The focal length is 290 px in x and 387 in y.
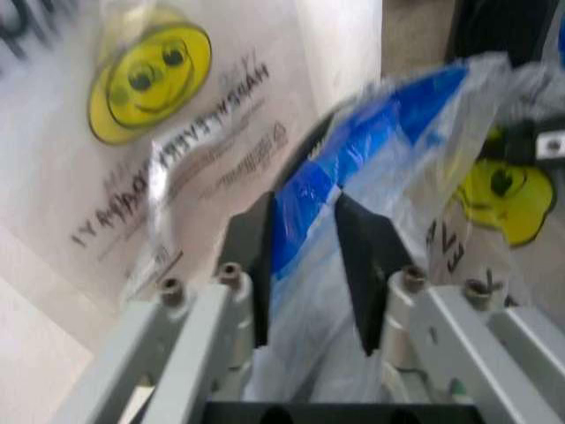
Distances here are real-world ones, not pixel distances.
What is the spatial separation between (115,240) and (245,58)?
7.80 inches

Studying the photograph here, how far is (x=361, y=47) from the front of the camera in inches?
23.76

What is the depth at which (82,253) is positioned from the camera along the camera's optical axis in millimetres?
267

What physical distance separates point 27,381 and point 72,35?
0.922 feet

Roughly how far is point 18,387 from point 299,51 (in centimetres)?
42.2

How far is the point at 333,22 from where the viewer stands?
50.9 centimetres

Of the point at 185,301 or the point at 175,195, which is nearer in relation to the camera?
the point at 185,301

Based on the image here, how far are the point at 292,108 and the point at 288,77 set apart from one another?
0.032 m

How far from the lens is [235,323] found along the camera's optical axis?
0.084 metres

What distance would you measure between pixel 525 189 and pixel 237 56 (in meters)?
0.266

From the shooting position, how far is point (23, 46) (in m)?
0.203

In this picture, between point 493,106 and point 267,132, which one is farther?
point 267,132

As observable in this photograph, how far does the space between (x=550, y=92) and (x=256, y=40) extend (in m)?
0.252

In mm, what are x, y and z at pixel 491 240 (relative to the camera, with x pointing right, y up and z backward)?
(135, -14, -184)

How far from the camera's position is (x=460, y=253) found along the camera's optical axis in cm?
18.8

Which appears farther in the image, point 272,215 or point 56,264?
point 56,264

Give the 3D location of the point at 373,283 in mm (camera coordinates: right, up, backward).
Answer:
(30, -17, -93)

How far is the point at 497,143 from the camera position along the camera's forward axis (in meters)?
0.187

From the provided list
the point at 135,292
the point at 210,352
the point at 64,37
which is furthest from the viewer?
the point at 135,292

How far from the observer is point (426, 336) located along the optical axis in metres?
0.076

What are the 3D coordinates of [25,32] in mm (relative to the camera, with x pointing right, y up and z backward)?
(-180, 95, -202)

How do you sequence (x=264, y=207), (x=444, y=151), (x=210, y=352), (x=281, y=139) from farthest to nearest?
1. (x=281, y=139)
2. (x=444, y=151)
3. (x=264, y=207)
4. (x=210, y=352)

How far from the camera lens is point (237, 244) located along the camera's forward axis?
4.11 inches
